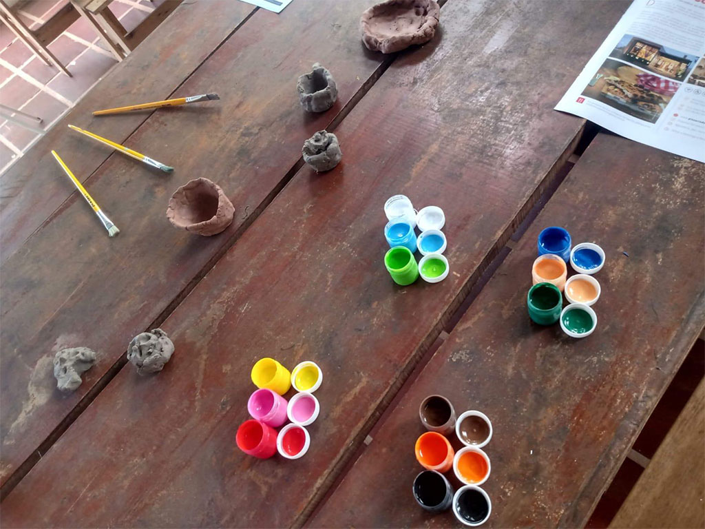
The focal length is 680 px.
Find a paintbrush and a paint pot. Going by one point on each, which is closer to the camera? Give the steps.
Paintbrush: pixel (159, 104), depth ≈ 84.1 cm
Paint pot: pixel (544, 303), depth ≈ 62.5 cm
Depths: 62.5 < 84.1
Closer to the camera: paint pot
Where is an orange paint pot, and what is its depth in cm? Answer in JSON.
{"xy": [434, 452], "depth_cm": 59.0}
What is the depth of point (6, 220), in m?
0.806
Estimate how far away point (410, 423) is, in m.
0.604
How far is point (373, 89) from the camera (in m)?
0.790
